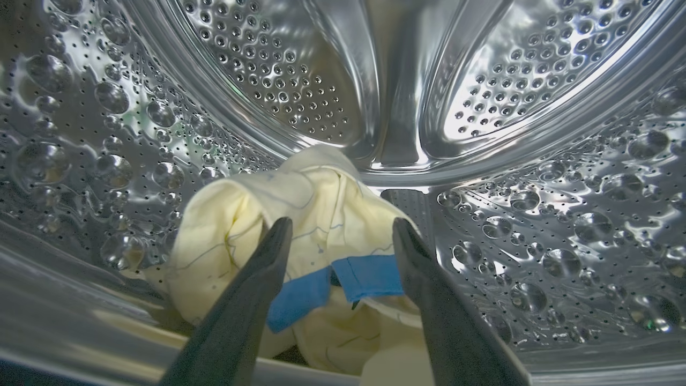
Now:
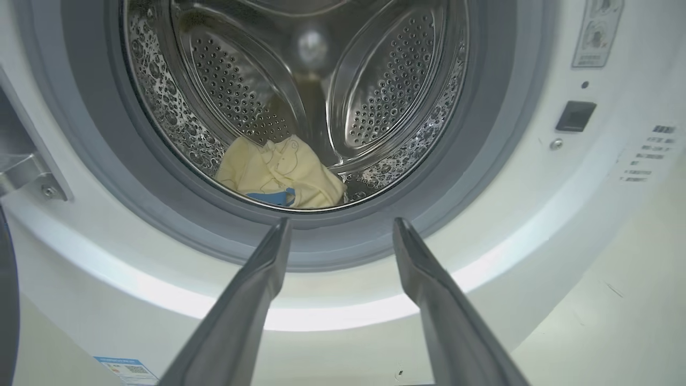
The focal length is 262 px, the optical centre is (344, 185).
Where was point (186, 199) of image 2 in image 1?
out of view
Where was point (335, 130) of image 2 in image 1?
[430, 111]
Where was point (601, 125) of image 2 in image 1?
out of view
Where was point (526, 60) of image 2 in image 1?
out of view
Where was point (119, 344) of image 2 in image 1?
out of view
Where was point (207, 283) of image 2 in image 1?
out of view
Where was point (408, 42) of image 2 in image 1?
out of view
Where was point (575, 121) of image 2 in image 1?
out of view
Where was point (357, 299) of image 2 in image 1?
out of view
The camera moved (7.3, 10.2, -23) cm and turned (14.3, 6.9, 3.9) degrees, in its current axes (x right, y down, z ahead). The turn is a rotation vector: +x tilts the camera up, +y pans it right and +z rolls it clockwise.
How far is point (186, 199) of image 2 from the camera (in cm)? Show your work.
Match in image 1: out of view, so can't triangulate
Depth ≈ 24.7 cm
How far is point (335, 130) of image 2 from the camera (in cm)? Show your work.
Match in image 1: (430, 111)
Lens distortion: small
Without the rotation = (430, 111) rotated by (-14.3, -6.9, -3.9) degrees = (391, 175)
Parallax in x = 391 - 335 = 56 px
Pixels from centre = 391 - 344 = 47 px
Depth = (focal length × move right - pixels from centre × move ahead) / parallax = (262 × 7.3 - 47 × (-23)) / 56 = (1912.6 - (-1081)) / 56 = 2993.6 / 56 = 53.5 cm
